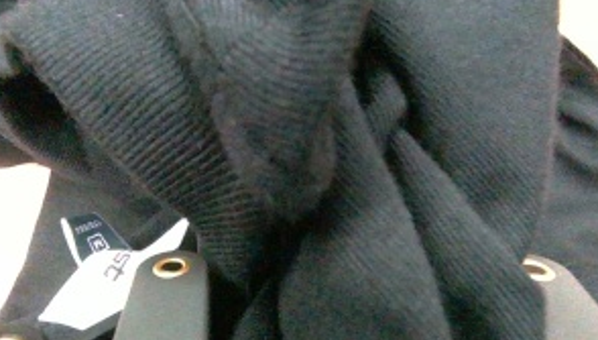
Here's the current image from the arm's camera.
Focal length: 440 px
dark ribbed cloth position in the image: x=302, y=147
the spot at pixel x=438, y=198 camera depth: 6.2 cm
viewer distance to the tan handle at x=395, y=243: Not in the image
